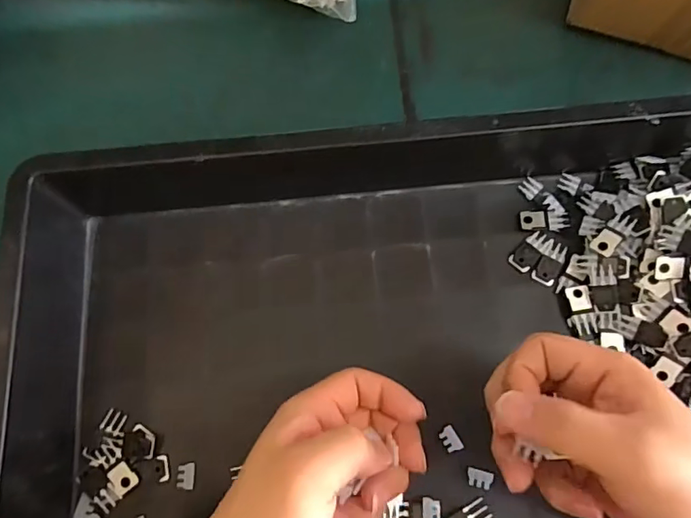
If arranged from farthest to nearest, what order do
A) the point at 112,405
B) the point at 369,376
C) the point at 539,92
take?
1. the point at 539,92
2. the point at 112,405
3. the point at 369,376

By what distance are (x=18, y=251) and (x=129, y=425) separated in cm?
13.3

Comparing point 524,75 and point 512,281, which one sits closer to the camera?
point 512,281

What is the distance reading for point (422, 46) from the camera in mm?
437

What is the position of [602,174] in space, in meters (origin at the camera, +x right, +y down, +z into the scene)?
(0.201, -0.066, 0.390)

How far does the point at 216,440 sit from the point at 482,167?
29.1cm

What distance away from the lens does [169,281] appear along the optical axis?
0.370 m

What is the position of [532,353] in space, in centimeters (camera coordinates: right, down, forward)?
(9.8, 4.9, 26.1)

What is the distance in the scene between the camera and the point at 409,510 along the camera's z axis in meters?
0.321

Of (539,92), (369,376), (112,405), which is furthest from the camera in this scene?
(539,92)

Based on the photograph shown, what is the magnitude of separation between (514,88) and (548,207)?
111mm

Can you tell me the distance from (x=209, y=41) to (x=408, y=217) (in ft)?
0.821

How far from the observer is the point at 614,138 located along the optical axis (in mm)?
379

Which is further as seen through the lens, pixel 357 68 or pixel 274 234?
pixel 357 68

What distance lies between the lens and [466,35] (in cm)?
43.4

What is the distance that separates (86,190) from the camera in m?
0.387

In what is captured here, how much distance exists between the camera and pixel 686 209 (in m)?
0.342

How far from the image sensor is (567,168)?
39.0 cm

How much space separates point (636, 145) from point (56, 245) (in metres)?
0.422

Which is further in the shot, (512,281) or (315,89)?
(315,89)

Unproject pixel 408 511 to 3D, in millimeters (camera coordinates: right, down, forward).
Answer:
(40, 162, 322)

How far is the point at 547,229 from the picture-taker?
14.75 inches

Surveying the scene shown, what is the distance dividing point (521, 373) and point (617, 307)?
0.447 ft
